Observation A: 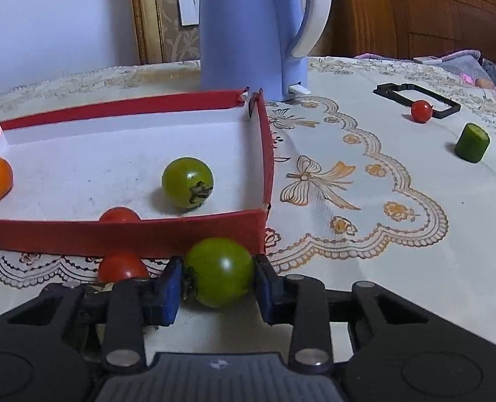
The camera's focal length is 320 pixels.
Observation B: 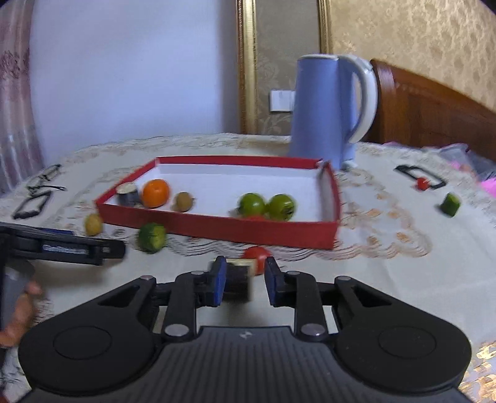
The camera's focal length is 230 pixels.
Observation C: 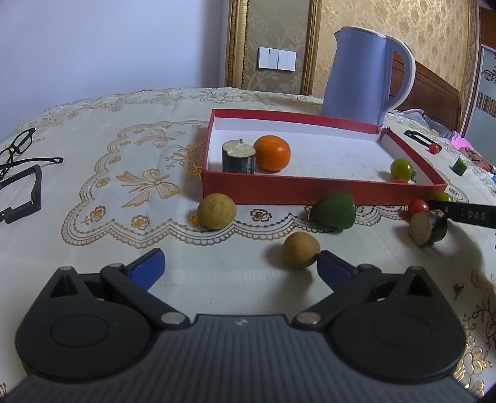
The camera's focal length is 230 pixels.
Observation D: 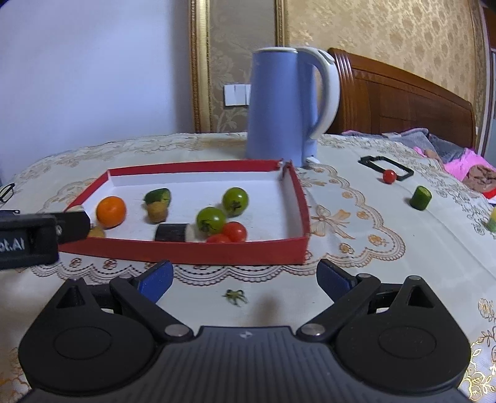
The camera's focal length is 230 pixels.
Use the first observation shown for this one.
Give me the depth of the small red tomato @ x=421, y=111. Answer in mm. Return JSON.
{"answer_mm": 331}
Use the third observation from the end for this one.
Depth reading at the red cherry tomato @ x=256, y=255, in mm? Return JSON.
{"answer_mm": 200}
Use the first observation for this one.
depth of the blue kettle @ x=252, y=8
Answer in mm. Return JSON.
{"answer_mm": 320}
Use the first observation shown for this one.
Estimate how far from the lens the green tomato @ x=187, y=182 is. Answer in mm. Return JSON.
{"answer_mm": 199}
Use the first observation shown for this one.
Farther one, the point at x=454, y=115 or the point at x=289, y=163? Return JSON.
{"answer": "point at x=454, y=115"}
